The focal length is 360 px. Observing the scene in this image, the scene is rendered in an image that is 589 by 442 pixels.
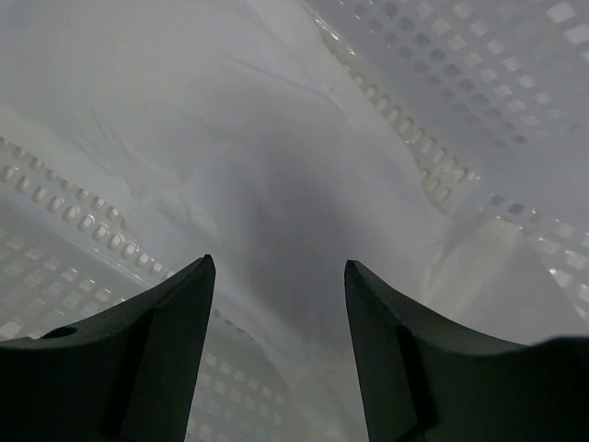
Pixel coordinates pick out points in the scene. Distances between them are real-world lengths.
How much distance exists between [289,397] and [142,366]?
0.172m

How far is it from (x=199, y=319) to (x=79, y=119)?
0.135m

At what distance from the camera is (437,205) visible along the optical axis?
0.700ft

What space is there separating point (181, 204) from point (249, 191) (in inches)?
1.57

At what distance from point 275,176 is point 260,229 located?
3.3cm

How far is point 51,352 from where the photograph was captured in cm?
5.1

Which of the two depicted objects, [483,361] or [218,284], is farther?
[218,284]

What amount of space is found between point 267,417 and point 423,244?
0.460 ft

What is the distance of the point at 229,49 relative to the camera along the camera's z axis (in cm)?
18.2

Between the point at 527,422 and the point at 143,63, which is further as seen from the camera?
the point at 143,63

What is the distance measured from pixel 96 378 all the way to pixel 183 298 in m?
0.048

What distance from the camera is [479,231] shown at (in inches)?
8.03

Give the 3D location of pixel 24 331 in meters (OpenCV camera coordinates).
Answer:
(-0.125, 0.051, 0.166)

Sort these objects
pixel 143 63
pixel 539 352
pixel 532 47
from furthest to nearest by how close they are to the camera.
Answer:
pixel 143 63
pixel 532 47
pixel 539 352

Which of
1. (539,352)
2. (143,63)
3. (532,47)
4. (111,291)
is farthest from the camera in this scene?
(111,291)

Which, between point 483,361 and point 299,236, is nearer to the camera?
point 483,361

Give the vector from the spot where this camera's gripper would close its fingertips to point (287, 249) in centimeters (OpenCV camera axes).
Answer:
(0.3, -0.2, 6.5)

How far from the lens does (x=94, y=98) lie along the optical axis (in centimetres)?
18.7

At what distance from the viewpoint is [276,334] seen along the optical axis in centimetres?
22.4

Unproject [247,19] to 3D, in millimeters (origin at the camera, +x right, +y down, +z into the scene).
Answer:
(-23, -102, 179)

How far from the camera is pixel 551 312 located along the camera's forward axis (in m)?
0.163

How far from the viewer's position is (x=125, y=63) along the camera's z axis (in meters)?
0.183

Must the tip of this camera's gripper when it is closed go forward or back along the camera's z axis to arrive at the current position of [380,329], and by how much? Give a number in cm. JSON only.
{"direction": "back", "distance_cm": 5.8}

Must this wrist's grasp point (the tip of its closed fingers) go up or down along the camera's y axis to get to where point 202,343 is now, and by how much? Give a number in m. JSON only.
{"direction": "down", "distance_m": 0.027}

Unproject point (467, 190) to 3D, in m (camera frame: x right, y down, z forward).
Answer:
(0.104, -0.020, 0.213)

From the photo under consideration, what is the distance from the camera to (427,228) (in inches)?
8.33

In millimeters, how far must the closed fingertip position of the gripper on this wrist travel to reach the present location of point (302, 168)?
70
